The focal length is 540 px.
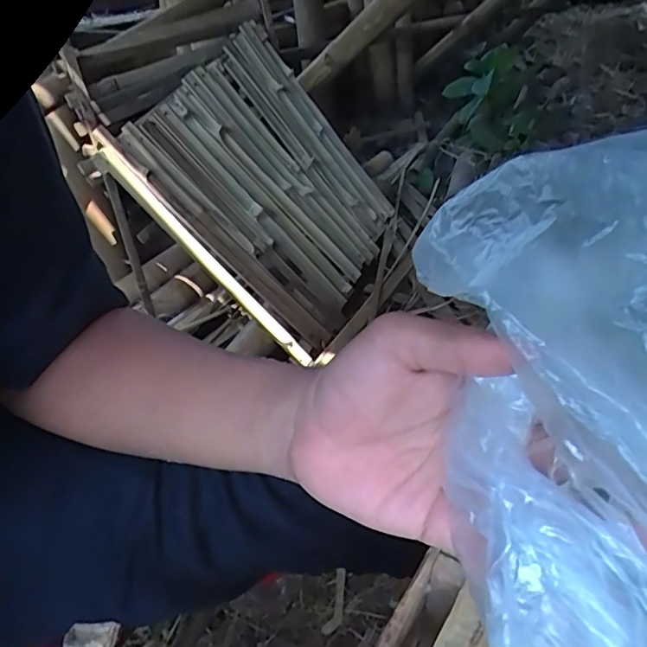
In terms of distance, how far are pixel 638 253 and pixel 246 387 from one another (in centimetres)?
21.5

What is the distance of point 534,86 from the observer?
178.7cm

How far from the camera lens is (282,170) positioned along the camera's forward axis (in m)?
1.027

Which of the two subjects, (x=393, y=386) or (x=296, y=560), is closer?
(x=393, y=386)

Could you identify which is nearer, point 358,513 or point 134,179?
point 358,513

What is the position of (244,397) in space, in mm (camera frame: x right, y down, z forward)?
(-44, 41, 300)

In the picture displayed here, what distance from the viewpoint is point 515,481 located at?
0.187 meters

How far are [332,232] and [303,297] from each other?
170mm

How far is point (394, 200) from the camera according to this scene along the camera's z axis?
4.127ft

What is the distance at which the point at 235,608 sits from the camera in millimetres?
662

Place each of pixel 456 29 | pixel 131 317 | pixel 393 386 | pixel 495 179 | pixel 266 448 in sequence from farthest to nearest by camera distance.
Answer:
pixel 456 29
pixel 131 317
pixel 266 448
pixel 393 386
pixel 495 179

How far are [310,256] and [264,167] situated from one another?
7.38 inches

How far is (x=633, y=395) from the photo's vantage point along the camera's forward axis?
14.4cm

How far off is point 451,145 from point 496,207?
140.9 centimetres

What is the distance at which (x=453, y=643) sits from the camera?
294mm

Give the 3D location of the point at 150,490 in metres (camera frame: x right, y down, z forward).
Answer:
(-0.115, 0.111, 0.358)

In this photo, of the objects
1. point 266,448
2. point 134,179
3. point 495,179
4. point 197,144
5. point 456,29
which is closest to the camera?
point 495,179

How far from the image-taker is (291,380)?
0.284 m

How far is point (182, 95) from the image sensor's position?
2.947ft

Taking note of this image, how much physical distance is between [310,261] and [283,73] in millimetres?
364

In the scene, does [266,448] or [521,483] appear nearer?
[521,483]

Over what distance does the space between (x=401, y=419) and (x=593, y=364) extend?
106 mm

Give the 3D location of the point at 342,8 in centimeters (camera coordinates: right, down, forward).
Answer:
(6.4, -103.7, 176.6)
